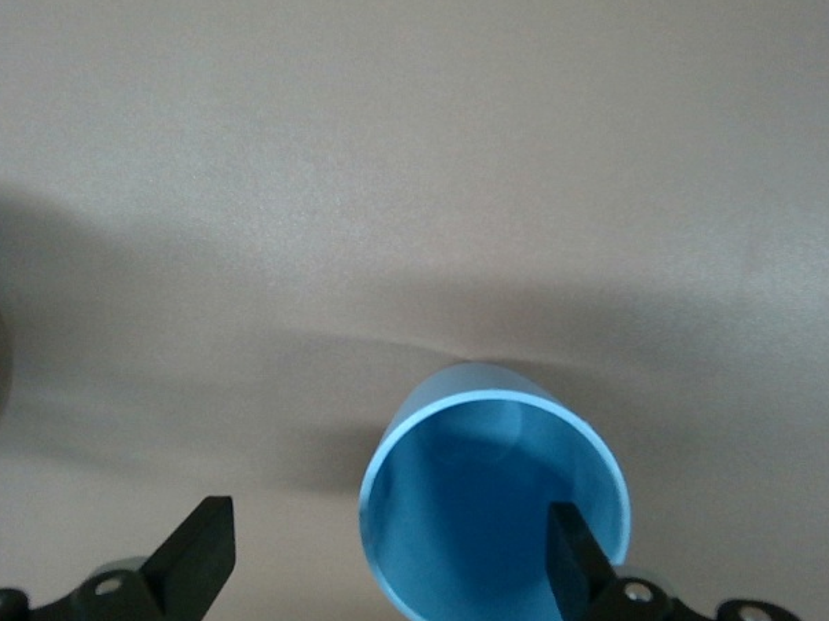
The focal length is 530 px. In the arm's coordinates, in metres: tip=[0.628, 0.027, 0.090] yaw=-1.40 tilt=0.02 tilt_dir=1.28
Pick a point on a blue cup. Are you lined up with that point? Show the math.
Blue cup: pixel (492, 522)
Spot straight below the gripper: (392, 524)
Gap right in the picture ~ 0.036 m
Gap up in the picture ~ -0.020 m
Picture right, in the arm's axes = (cos(yaw), sin(yaw)) = (cos(-1.40), sin(-1.40)) = (0.170, -0.985)
Picture up, in the arm's axes = (-sin(yaw), cos(yaw)) = (0.985, 0.170)
Move = gap right * picture right + gap up * picture up = 0.036 * (0.170, -0.985) + (-0.020) * (0.985, 0.170) = (-0.014, -0.039) m
Target = tip + move = (0.628, 0.027) + (-0.014, -0.039) = (0.614, -0.012) m
Length of the move = sqrt((-0.014)**2 + (-0.039)**2) = 0.041 m
Lined up (within 0.02 m)? 0.041 >= 0.02, so no
